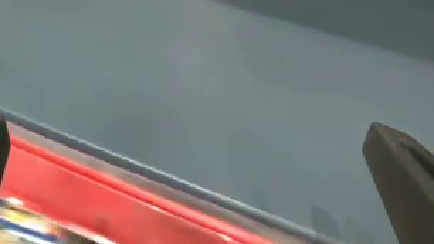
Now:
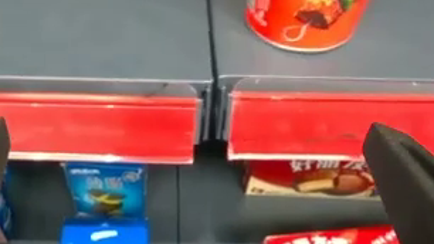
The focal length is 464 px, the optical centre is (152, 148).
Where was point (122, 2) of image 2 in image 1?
out of view
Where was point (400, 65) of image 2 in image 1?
out of view
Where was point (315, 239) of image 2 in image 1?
out of view
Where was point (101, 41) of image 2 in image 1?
out of view
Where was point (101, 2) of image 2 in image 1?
out of view
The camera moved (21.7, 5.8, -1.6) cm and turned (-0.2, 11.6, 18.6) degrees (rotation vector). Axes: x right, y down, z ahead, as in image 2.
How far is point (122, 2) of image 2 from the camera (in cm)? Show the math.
Match in image 1: out of view, so can't triangulate
Depth by eye ≈ 32.5 cm
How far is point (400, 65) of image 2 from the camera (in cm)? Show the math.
Match in image 1: out of view, so can't triangulate
Depth by eye ≈ 26.7 cm
